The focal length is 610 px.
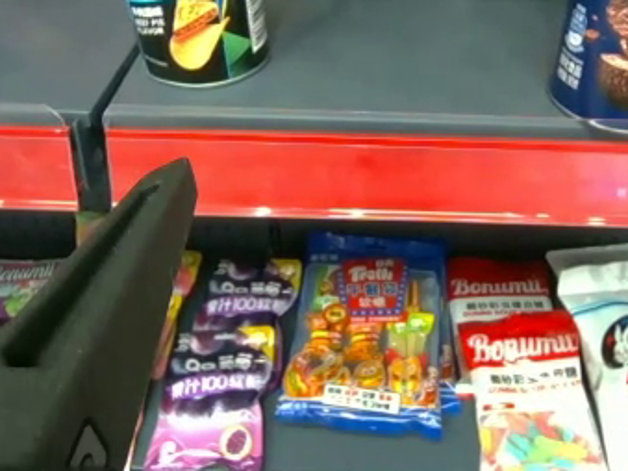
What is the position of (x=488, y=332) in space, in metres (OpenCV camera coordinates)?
(0.184, 0.103, 0.629)

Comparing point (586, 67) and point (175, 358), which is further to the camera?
point (175, 358)

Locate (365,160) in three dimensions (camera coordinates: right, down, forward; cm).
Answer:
(2.4, -3.4, 27.5)

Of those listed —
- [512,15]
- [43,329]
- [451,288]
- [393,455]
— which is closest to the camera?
[43,329]

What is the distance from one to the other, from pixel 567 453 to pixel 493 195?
399 millimetres

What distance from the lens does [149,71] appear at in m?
0.32

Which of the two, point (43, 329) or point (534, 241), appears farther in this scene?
point (534, 241)

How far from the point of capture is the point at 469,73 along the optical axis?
30.2 cm

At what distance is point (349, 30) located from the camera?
342mm

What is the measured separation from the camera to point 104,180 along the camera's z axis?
12.06 inches

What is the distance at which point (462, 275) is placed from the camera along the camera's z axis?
701 millimetres

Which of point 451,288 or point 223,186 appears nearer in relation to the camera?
point 223,186

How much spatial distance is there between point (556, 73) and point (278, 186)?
14.3 cm

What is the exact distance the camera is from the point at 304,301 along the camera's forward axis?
26.57 inches

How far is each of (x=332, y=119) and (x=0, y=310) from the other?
0.60m

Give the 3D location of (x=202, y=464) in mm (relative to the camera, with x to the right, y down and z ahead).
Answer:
(-101, 212, 590)

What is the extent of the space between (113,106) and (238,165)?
2.74 inches

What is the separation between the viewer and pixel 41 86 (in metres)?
0.32

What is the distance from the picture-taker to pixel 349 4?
0.36 meters

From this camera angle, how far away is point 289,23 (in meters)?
0.35

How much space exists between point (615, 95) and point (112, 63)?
0.25 m

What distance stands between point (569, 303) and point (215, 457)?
39.0 cm

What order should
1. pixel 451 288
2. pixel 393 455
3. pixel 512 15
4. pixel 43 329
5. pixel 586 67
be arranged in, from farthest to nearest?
pixel 451 288
pixel 393 455
pixel 512 15
pixel 586 67
pixel 43 329
